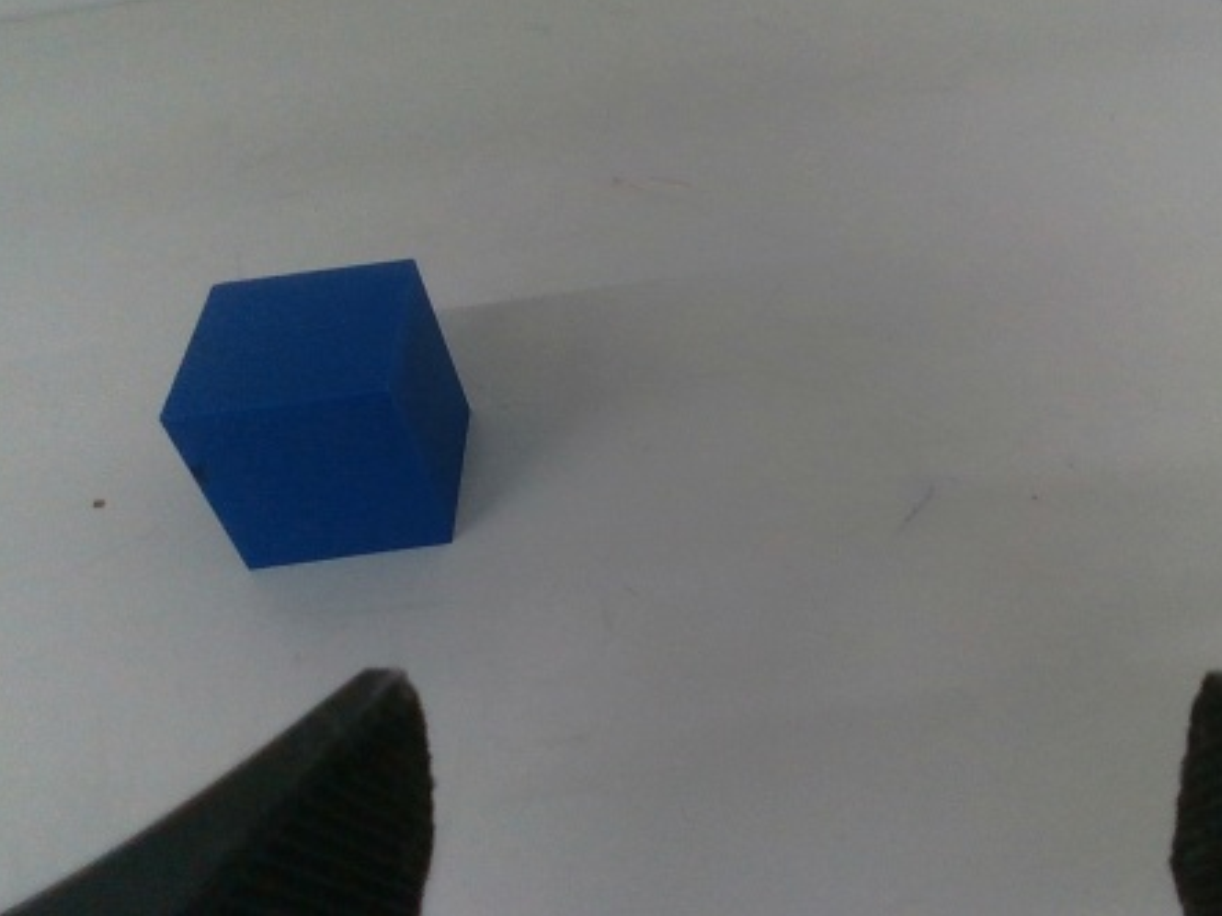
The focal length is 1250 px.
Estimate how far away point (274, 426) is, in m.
0.28
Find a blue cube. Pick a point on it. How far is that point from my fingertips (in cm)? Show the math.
Where the fingertips would meet: at (812, 752), depth ≈ 11.9 cm
Blue cube: at (315, 417), depth ≈ 27.5 cm
Forward = object depth - fingertip depth = 27.5 - 11.9 = 15.6 cm
Right of the fingertips ≈ -10.1 cm
Down from the fingertips ≈ -3.2 cm
Total distance = √(forward² + right² + down²) = √(15.6² + (-10.1)² + (-3.2)²) = 18.9 cm
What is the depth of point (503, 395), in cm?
34.7
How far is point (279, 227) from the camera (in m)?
0.42
